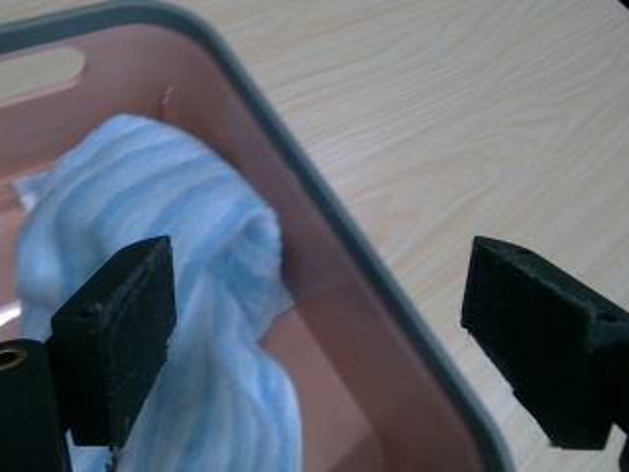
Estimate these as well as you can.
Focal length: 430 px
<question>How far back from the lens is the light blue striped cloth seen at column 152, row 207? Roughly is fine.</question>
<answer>148 millimeters</answer>
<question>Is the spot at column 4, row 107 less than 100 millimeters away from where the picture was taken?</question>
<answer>no</answer>
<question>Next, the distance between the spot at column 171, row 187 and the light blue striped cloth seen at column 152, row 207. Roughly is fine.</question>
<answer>12 millimeters</answer>
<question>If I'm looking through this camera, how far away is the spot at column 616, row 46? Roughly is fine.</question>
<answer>480 millimeters</answer>
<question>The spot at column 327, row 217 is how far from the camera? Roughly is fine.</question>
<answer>182 millimeters</answer>
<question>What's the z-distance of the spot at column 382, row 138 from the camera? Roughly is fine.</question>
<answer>321 millimeters</answer>
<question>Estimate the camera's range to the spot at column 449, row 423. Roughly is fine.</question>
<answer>173 millimeters</answer>
